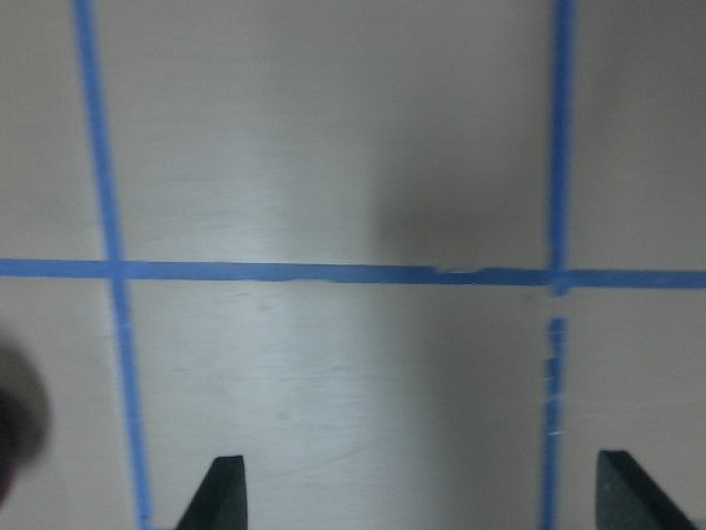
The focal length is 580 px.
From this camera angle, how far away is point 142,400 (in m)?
0.326

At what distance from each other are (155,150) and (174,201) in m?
0.026

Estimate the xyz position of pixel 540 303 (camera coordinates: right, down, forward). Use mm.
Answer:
(98, 20, 298)

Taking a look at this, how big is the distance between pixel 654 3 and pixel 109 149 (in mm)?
270

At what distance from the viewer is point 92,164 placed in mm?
294

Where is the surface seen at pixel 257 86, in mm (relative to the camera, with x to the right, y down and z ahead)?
(-46, -86, 279)

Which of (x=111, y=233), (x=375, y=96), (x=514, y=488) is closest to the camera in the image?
(x=375, y=96)

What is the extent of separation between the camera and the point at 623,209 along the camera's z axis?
0.283 metres

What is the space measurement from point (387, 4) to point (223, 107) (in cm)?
9.2

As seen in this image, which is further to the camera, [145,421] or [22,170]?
[145,421]

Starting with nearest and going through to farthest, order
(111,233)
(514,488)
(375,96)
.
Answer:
(375,96) < (111,233) < (514,488)

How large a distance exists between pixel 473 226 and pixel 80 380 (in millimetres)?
231

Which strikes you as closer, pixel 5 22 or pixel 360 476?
pixel 5 22

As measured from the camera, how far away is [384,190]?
0.946 feet

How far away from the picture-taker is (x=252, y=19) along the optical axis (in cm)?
27.2

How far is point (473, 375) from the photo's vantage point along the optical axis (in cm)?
31.1

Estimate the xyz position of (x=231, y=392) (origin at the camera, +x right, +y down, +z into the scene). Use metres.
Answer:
(-0.067, 0.071, 0.322)

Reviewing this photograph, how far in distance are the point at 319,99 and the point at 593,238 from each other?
154 mm

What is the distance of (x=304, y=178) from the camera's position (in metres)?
0.289

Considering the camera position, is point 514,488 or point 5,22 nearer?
point 5,22

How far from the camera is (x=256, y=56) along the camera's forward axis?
0.276m

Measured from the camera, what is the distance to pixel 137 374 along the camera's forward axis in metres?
0.322

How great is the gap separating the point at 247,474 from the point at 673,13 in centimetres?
32.5
